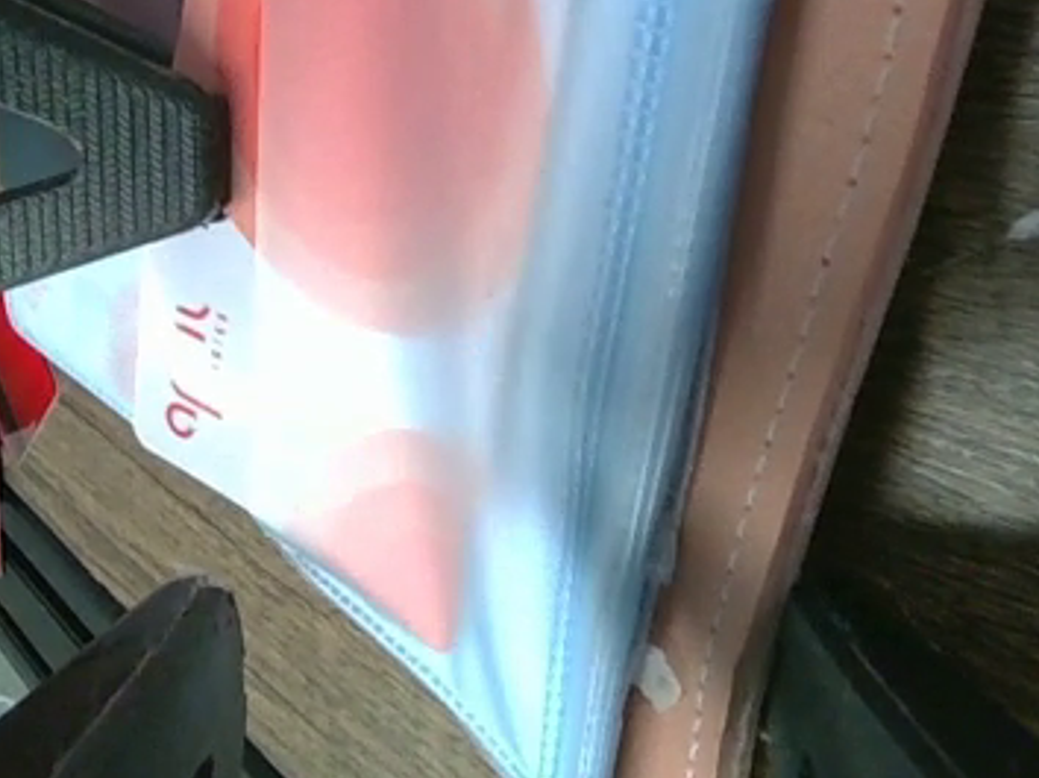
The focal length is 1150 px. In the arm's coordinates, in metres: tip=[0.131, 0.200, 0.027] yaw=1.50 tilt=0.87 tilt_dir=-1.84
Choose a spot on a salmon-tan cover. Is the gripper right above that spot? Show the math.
Salmon-tan cover: at (861, 204)
Going straight down, the gripper lands at: (577, 607)
Gap right in the image ≈ 0.021 m
Gap up in the image ≈ 0.041 m
Image right, in the arm's axes = (cos(yaw), sin(yaw)) = (cos(1.50), sin(1.50)) = (0.071, 0.997)
Image up, in the arm's axes = (-sin(yaw), cos(yaw)) = (-0.997, 0.071)
Move = gap right × image right + gap up × image up = 0.021 × (0.071, 0.997) + 0.041 × (-0.997, 0.071) = (-0.039, 0.024) m
Target = tip + move = (0.131, 0.200) + (-0.039, 0.024) = (0.092, 0.224) m
Length of the move = √((-0.039)² + 0.024²) = 0.046 m
Lined up (within 0.02 m)? 0.046 ≥ 0.02, so no
